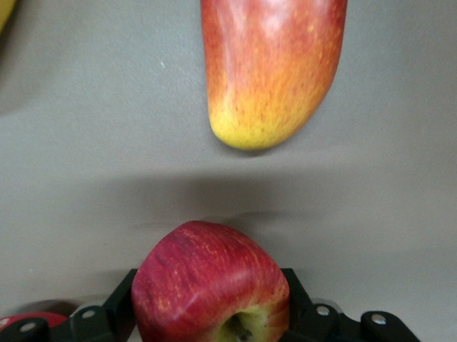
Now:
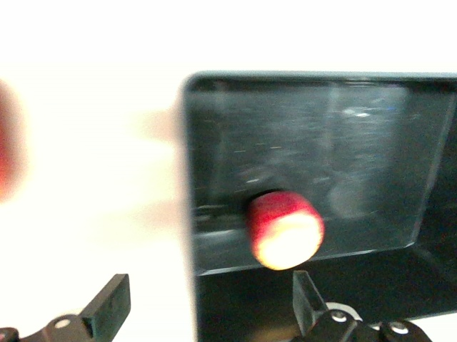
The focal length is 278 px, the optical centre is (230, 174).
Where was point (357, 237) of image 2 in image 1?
out of view
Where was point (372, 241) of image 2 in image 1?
out of view
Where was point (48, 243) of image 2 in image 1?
[338, 214]
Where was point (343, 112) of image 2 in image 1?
out of view
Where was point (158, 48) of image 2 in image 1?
out of view
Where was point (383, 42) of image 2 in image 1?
out of view
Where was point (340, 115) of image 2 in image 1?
out of view
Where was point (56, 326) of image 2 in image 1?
on the gripper
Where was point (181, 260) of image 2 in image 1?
out of view
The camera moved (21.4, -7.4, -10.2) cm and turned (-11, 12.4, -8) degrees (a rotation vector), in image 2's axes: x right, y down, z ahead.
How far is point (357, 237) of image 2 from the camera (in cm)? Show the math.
In image 1: out of view, so can't triangulate
Depth ≈ 36.1 cm
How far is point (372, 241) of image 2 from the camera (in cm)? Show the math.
In image 1: out of view, so can't triangulate
Depth ≈ 36.9 cm
